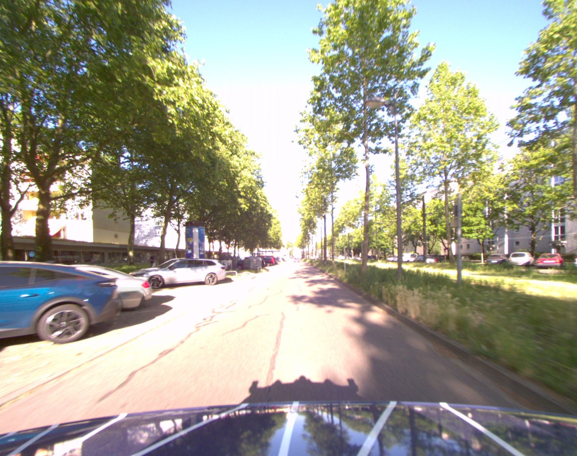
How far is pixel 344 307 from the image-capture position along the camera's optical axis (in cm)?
878

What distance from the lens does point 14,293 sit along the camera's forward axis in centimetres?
485

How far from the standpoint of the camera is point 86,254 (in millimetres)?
39260

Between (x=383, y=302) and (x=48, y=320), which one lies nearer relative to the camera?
(x=48, y=320)

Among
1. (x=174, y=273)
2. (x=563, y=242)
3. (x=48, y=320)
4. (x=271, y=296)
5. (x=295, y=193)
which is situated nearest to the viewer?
(x=48, y=320)

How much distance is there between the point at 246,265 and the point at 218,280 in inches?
640

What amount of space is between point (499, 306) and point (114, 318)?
812 cm

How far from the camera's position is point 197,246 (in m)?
21.5

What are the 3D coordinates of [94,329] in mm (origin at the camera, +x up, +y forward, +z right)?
(-1937, 5425, -3700)

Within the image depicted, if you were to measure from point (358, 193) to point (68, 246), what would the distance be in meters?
54.2

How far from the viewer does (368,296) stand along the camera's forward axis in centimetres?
947

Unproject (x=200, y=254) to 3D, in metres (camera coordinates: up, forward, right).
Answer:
(-2.05, 21.59, -6.56)

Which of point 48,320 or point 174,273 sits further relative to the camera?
point 174,273

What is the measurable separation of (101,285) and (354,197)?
213 ft

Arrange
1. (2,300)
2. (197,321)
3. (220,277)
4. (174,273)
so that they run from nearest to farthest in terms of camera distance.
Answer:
1. (2,300)
2. (197,321)
3. (174,273)
4. (220,277)

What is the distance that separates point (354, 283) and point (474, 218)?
3299 centimetres

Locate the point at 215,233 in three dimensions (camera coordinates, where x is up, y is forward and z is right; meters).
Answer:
(-1.36, 69.53, -17.47)

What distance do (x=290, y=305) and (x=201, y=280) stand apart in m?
7.24

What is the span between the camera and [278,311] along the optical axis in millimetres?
8568

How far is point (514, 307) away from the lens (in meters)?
5.80

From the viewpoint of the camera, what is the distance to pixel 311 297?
11197 mm

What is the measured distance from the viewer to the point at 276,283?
681 inches

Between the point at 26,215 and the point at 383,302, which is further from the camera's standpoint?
the point at 26,215
